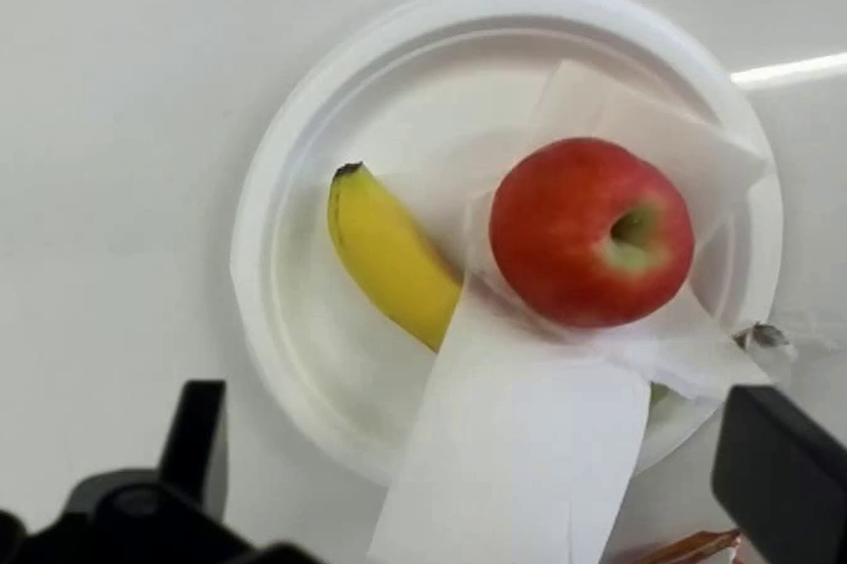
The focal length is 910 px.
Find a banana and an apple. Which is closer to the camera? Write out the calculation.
Banana: pixel (396, 258), depth ≈ 36.5 cm
Apple: pixel (592, 234), depth ≈ 32.1 cm
Compare the depths: 32.1 < 36.5
Closer to the camera: apple
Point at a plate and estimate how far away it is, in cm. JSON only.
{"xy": [254, 239], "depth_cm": 38.0}
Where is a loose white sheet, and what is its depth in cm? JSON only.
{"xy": [517, 462], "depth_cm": 34.2}
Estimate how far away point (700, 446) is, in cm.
42.0
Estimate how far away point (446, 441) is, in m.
0.35
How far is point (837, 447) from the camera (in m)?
0.13
